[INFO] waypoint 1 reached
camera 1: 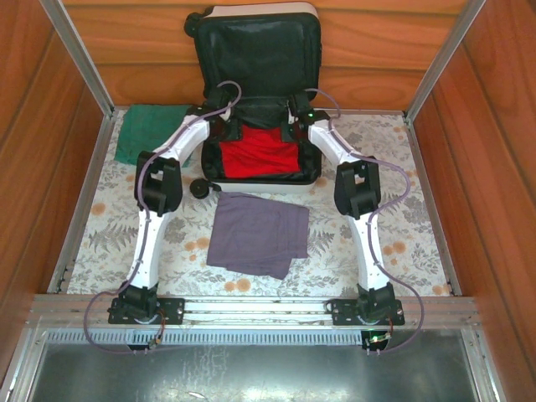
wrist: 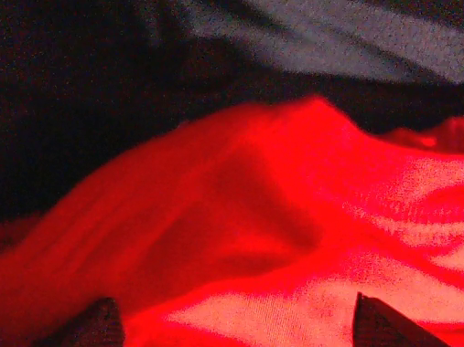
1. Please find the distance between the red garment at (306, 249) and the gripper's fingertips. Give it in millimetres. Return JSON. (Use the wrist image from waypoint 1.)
{"estimate_mm": 29}
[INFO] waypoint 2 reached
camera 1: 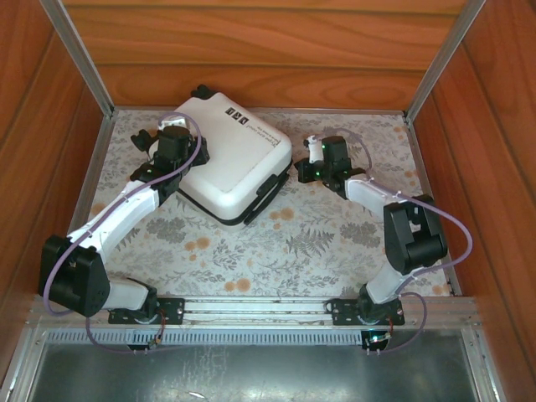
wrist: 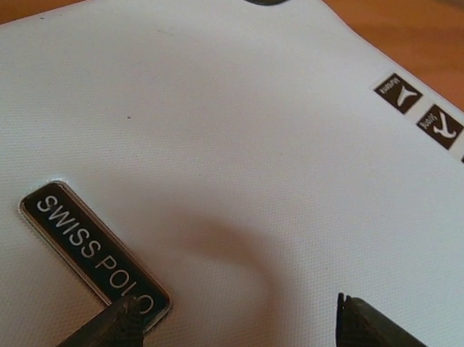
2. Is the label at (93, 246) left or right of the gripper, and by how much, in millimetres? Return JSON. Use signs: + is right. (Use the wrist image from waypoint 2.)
{"right_mm": -49}
